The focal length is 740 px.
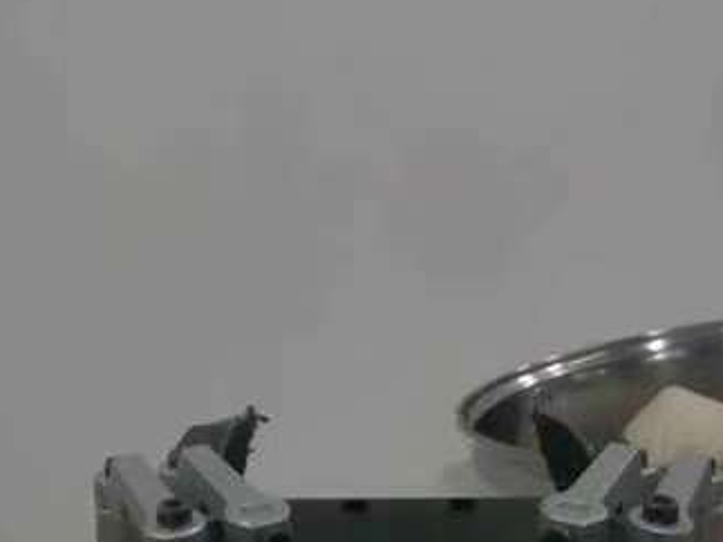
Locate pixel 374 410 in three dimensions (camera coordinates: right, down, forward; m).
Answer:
(0.012, 0.131, 0.698)

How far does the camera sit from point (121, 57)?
66.1cm

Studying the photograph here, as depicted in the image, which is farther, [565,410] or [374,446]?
[374,446]

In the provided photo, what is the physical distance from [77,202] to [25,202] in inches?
1.81

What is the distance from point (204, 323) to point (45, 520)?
23.4 cm

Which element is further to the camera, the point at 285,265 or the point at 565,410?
the point at 285,265

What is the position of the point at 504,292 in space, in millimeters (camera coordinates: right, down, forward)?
(136, 20, 700)

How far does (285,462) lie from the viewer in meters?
0.69

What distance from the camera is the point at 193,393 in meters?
0.68

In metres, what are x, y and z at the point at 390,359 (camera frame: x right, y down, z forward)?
(0.027, 0.083, 0.696)

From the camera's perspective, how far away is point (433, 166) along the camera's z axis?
0.69 m

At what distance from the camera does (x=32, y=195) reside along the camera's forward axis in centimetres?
66.2

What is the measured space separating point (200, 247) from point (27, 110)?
0.20 metres

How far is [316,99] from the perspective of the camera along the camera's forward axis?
677 mm

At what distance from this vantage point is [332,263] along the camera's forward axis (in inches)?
27.06

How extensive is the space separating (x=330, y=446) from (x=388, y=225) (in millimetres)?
215

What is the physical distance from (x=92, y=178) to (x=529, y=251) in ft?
1.34

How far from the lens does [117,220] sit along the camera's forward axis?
0.67 metres

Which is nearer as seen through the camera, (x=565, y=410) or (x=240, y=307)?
(x=565, y=410)

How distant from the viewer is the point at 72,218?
0.67m

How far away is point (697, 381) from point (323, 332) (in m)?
0.34
